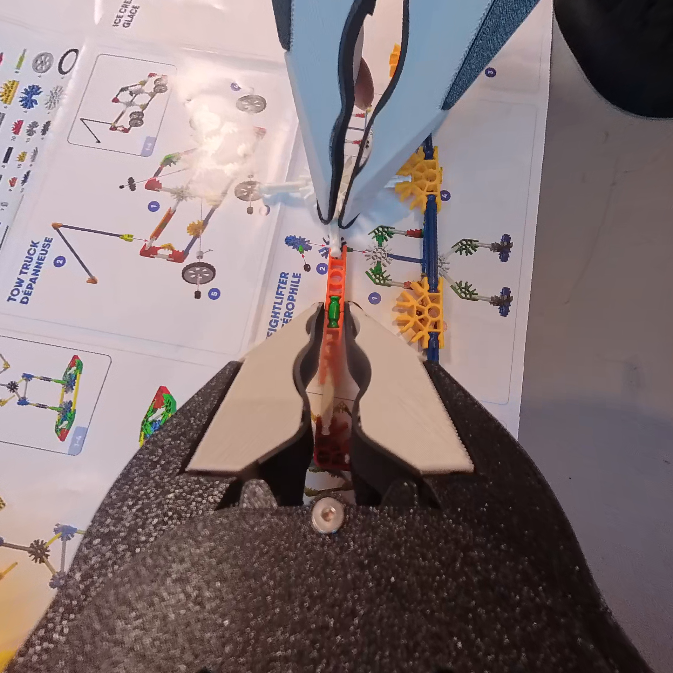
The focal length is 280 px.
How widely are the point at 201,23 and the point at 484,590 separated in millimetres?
302

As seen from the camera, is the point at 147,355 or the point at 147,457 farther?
the point at 147,355

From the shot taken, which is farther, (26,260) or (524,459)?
(26,260)

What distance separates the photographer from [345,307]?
0.134 meters

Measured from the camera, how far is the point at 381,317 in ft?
0.506

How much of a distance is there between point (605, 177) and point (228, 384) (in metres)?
0.232

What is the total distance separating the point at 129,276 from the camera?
158mm

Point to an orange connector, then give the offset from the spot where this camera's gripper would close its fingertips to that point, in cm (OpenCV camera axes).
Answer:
(335, 277), offset (0.0, -1.8, 0.3)

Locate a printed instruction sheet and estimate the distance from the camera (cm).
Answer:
(218,309), 15.5 cm

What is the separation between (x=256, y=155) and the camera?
17.0 centimetres

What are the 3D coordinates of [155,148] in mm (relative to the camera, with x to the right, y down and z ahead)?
(-110, -114, 171)

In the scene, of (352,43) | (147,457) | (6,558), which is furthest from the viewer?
(6,558)

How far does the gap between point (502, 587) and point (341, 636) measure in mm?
25

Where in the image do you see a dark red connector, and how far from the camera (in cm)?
(331, 451), 14.0 cm

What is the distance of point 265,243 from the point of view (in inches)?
6.35

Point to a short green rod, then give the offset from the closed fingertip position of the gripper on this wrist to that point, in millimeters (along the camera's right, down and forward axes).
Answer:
(334, 311), offset (-1, 1, -5)

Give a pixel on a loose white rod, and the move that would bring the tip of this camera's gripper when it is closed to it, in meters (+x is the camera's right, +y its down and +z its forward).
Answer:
(287, 189), offset (-0.029, -0.072, 0.014)

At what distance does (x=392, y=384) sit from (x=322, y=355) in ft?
0.219

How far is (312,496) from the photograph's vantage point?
0.139m

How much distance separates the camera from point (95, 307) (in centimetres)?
15.5

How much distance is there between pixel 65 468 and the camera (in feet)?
0.464

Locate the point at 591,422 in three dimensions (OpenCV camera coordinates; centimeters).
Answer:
(13.0, 4.4, 14.4)
